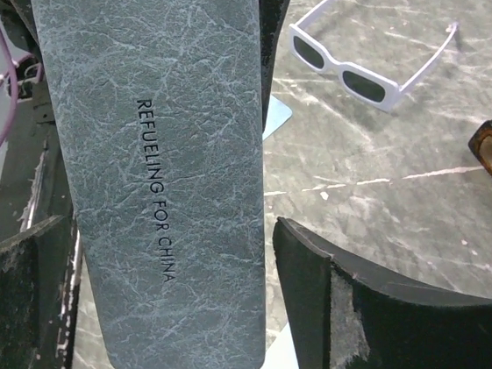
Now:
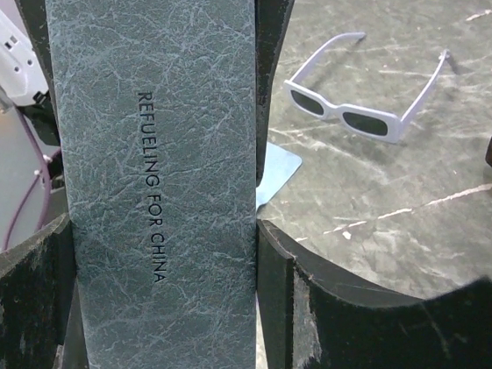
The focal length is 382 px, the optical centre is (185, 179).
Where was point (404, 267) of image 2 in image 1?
[373, 234]
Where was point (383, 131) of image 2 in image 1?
[379, 98]
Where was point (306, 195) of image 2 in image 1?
[291, 149]
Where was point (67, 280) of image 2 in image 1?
on the gripper
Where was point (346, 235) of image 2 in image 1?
[324, 195]
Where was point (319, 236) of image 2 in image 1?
[298, 192]
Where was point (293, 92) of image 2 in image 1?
[296, 38]
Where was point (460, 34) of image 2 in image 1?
[472, 9]
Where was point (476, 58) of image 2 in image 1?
[482, 38]
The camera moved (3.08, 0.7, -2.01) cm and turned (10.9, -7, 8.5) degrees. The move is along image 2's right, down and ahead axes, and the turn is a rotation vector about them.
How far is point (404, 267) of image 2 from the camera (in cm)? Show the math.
In image 1: (373, 234)
Lens distortion: small
Corrected for the turn = (373, 234) rotated by (-10.9, 7, -8.5) degrees = (457, 282)
Disparity in x = 457 - 404 = 53 px
Pixels from centre = 457 - 185 = 272 px
Depth = (focal length * move right - pixels from centre * move ahead) / disparity = (382 * 3.08 - 272 * (-2.01)) / 53 = (1176.56 - (-546.72)) / 53 = 1723.28 / 53 = 32.5 cm
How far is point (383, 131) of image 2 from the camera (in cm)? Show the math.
In image 1: (379, 98)
Lens distortion: small
Corrected for the turn = (379, 98) rotated by (-10.9, 7, -8.5) degrees = (425, 136)
Disparity in x = 425 - 383 = 42 px
Pixels from centre = 425 - 185 = 240 px
Depth = (focal length * move right - pixels from centre * move ahead) / disparity = (382 * 3.08 - 240 * (-2.01)) / 42 = (1176.56 - (-482.4)) / 42 = 1658.96 / 42 = 39.5 cm
